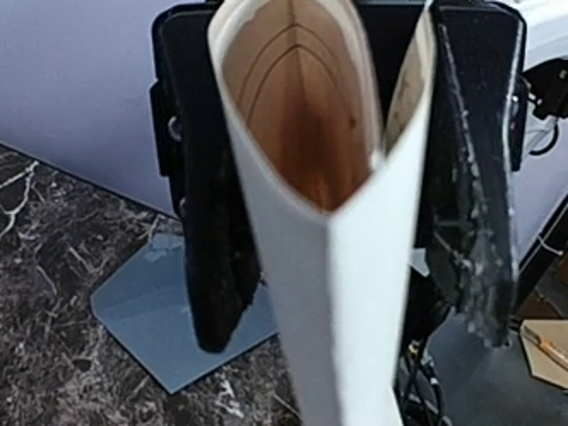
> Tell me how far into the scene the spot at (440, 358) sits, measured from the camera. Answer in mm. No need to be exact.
Around 715 mm
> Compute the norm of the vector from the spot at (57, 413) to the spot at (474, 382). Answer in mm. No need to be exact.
Around 508 mm
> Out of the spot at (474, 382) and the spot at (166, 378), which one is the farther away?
The spot at (474, 382)
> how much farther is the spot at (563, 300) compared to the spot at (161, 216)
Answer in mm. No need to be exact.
Around 2577 mm
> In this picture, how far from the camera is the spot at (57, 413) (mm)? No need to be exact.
Around 419 mm
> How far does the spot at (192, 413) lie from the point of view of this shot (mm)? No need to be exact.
Around 482 mm
